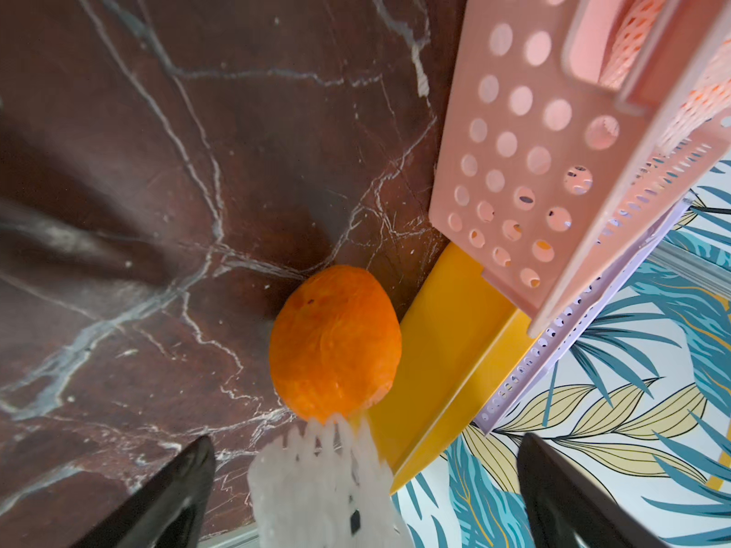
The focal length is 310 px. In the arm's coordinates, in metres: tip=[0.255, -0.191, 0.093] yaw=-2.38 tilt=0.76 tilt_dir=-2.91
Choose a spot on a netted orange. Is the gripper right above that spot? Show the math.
Netted orange: pixel (337, 341)
Spot straight below the gripper: (299, 352)
Offset right in the image ≈ 0.013 m
Offset up in the image ≈ 0.003 m
Image right, in the arm's axes = (cos(yaw), sin(yaw)) = (cos(-2.38), sin(-2.38)) = (-0.724, -0.690)
Image up, in the arm's axes = (-sin(yaw), cos(yaw)) = (0.690, -0.724)
Move = offset right × image right + offset up × image up = 0.013 × (-0.724, -0.690) + 0.003 × (0.690, -0.724) = (-0.007, -0.011) m
New position = tip + move = (0.255, -0.191) + (-0.007, -0.011) = (0.248, -0.202) m
Distance to move = √((-0.007)² + (-0.011)²) = 0.013 m
Lined up (within 0.02 m)? 0.013 < 0.02, so yes
